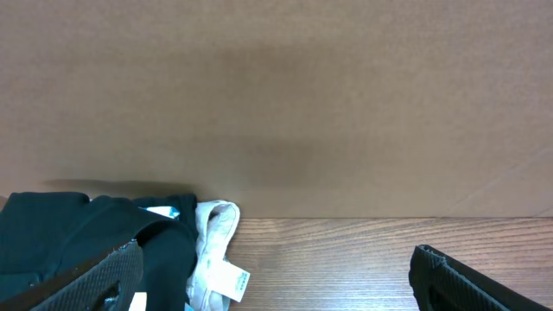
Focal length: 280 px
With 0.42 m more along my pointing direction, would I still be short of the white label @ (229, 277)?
No
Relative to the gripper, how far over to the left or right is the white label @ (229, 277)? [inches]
Left by 2.4 in
